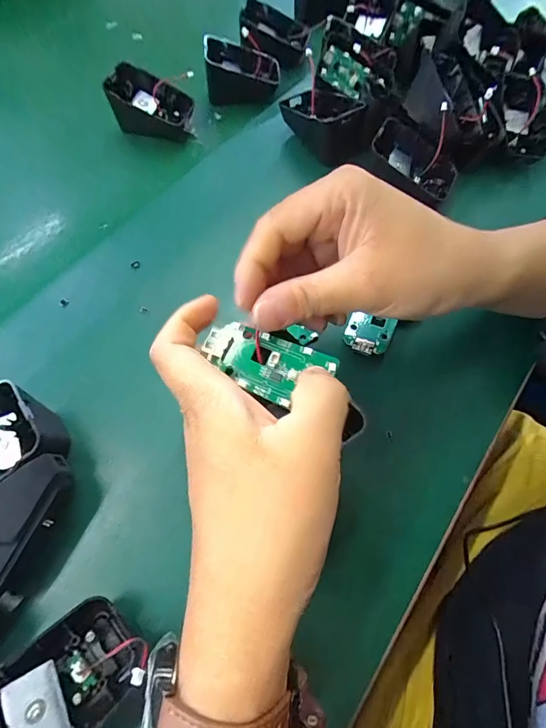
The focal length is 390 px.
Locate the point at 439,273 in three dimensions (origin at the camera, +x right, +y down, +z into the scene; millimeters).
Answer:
(73, -40, 171)

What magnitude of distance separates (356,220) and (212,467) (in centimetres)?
11.8

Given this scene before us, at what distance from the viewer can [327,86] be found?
12.84 inches

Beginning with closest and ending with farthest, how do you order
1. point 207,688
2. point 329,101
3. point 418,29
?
point 207,688 < point 329,101 < point 418,29

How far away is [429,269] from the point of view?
17.0 centimetres

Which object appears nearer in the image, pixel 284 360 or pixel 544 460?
pixel 284 360

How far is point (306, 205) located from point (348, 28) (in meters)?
0.325

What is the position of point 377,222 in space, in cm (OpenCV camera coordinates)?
(4.5, -6.1, 16.7)

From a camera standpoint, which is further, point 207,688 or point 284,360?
point 284,360

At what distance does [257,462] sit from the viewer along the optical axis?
131mm

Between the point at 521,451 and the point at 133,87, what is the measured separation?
489 mm

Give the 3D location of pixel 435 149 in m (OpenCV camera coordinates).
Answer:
(0.125, -0.165, 0.300)

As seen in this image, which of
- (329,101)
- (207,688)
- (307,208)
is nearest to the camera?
(207,688)

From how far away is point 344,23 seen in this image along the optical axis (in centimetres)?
36.4

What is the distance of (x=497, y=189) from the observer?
13.24 inches

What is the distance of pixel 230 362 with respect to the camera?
18.5cm

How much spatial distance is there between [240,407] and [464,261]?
118mm

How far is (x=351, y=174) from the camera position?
0.554 ft

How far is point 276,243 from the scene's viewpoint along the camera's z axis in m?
0.174

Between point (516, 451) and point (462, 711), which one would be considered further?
point (516, 451)

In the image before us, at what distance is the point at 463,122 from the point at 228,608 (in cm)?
35.5

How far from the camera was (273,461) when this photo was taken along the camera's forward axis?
0.130 metres

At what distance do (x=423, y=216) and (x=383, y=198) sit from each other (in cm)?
2.0
